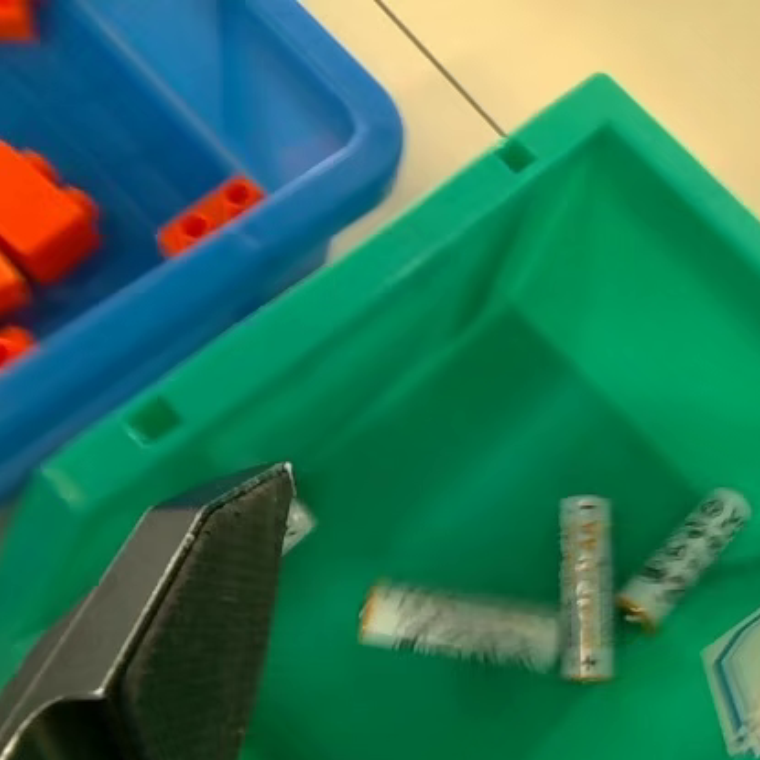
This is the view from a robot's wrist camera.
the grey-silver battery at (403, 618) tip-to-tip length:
6 cm
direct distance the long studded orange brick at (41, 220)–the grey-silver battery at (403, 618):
15 cm
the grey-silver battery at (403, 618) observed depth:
21 cm
